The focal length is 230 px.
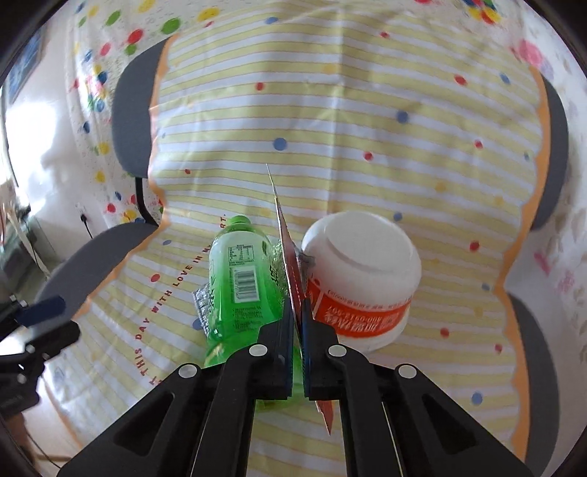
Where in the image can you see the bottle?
(242,286)

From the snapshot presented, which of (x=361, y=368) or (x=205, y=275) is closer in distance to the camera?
(x=361, y=368)

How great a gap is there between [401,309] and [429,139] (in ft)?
0.600

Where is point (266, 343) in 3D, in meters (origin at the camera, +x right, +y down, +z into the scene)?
(-0.012, 0.038, 0.087)

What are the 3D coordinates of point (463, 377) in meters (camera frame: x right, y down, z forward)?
(0.170, 0.129, 0.154)

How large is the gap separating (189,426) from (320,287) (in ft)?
0.457

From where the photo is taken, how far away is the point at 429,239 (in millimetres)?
258

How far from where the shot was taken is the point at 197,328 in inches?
7.79

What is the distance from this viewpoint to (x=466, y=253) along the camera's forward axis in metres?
0.245

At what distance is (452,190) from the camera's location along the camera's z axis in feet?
0.713

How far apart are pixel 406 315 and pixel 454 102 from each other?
0.794 feet

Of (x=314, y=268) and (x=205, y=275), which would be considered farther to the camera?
(x=205, y=275)

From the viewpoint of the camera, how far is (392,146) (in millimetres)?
211

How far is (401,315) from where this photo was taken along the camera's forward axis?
7.02 inches

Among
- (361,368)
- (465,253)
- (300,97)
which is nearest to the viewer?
(361,368)

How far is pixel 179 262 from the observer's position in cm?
28.5

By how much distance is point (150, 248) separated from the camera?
0.316 meters

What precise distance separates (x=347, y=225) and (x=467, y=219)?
0.173 metres
